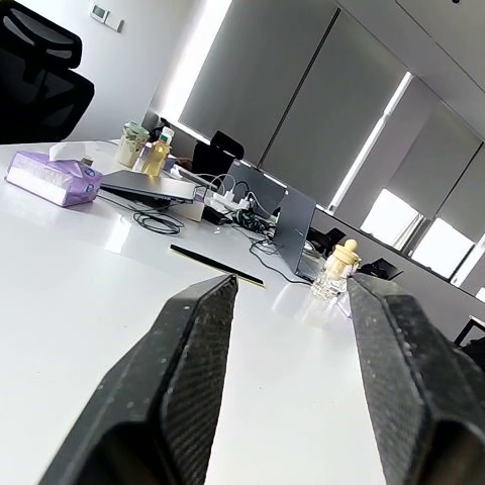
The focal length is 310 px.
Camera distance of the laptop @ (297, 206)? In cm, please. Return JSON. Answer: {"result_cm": 101.9}
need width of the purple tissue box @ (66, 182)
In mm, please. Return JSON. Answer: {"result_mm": 71}
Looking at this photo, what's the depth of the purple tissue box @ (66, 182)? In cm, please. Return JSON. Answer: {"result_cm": 52.4}
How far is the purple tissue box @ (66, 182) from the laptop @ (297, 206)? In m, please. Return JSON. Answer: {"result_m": 0.648}
